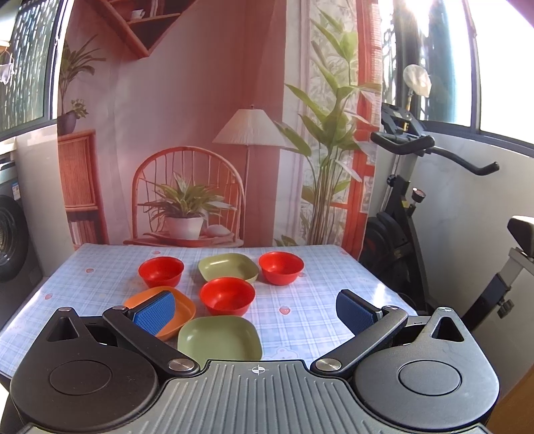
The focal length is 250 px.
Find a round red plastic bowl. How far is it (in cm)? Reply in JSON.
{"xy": [228, 296], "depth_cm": 56.9}
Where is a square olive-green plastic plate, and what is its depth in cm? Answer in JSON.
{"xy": [220, 337], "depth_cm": 44.6}
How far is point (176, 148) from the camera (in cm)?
78.2
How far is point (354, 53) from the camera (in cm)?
69.0
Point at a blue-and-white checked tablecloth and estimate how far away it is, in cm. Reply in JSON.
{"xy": [317, 300], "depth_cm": 58.3}
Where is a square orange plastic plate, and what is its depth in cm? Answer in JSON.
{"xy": [182, 309], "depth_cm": 51.1}
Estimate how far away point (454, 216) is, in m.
0.85
